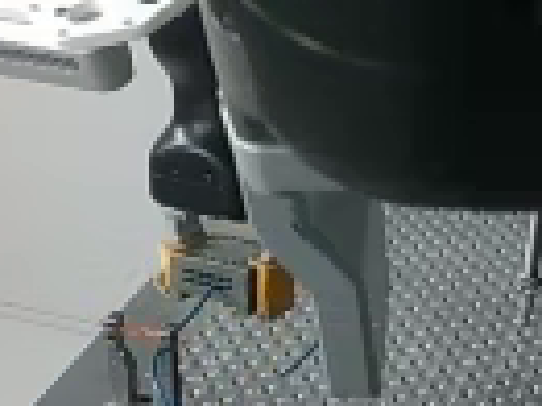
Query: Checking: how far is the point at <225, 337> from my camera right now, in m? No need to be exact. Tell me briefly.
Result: The depth of the point at <225, 337> is 0.85 m.
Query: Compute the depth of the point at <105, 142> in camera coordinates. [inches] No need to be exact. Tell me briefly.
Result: In this image, the depth of the point at <105, 142> is roughly 71 in.
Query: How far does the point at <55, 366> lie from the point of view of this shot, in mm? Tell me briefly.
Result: The point at <55, 366> sits 1938 mm from the camera.
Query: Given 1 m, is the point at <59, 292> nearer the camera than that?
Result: No
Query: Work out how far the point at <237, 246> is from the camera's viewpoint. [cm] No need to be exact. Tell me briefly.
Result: Seen from the camera, the point at <237, 246> lies at a depth of 64 cm.
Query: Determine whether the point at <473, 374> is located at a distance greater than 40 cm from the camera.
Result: Yes
